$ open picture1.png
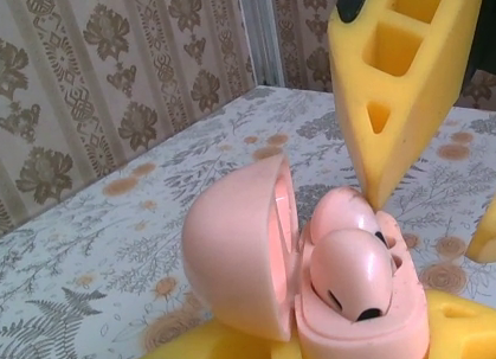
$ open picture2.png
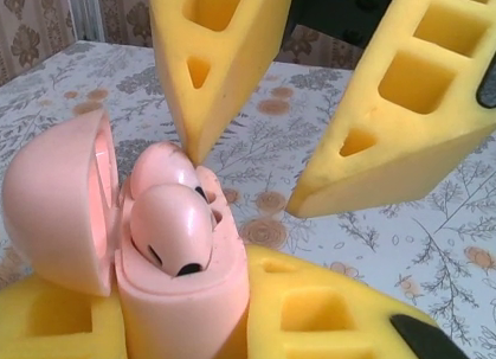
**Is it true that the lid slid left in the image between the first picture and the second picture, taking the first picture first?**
yes

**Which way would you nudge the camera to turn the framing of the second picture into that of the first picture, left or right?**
left

